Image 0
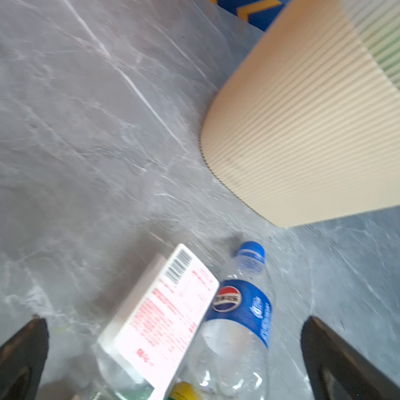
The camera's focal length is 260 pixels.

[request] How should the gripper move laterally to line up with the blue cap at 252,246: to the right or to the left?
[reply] right
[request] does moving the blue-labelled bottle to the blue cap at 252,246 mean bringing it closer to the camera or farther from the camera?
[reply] farther
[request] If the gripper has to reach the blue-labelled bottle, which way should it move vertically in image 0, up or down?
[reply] down
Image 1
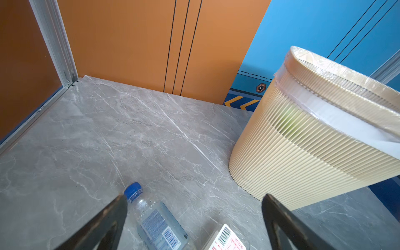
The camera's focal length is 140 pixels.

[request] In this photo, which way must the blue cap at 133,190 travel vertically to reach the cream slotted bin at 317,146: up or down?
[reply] up
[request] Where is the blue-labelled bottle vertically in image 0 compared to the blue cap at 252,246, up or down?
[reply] down
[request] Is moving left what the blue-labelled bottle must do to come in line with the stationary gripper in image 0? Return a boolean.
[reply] True
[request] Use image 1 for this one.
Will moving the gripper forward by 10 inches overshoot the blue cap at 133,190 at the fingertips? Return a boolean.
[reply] True
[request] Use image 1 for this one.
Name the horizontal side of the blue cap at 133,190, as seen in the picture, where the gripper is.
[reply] right
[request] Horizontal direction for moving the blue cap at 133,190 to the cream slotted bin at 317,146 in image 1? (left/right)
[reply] right
